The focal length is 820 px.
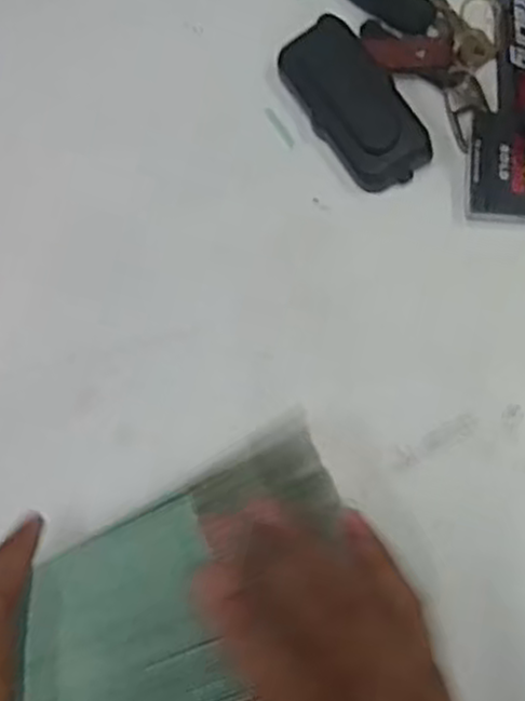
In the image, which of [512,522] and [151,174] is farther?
[151,174]

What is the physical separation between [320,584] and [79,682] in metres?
0.138

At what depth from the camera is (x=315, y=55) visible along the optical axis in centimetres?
48.5

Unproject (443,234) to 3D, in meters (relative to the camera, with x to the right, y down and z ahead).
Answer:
(0.107, -0.068, 0.468)

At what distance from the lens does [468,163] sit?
47.0 centimetres

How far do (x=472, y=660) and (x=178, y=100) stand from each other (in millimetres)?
363

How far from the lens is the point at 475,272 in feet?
1.507

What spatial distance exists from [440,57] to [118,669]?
37.4cm

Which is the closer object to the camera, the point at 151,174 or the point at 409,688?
the point at 409,688

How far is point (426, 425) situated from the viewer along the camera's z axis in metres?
0.443

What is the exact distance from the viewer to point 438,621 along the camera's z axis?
16.29 inches

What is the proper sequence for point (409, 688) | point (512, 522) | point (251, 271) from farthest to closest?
point (251, 271) → point (512, 522) → point (409, 688)

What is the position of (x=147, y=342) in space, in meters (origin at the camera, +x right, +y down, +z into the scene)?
(-0.062, -0.005, 0.470)

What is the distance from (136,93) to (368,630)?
1.236ft

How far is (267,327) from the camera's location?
46.6 centimetres

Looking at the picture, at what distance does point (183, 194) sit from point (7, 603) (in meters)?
0.249

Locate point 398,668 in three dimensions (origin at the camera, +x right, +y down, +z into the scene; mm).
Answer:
(43, 99, 253)

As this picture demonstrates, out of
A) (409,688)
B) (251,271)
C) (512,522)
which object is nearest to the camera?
(409,688)

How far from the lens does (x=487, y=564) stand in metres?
0.420

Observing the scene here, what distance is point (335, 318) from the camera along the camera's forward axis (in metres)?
0.464

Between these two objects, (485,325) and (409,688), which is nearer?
(409,688)

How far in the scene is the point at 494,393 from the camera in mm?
444

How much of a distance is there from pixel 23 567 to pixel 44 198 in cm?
23.5
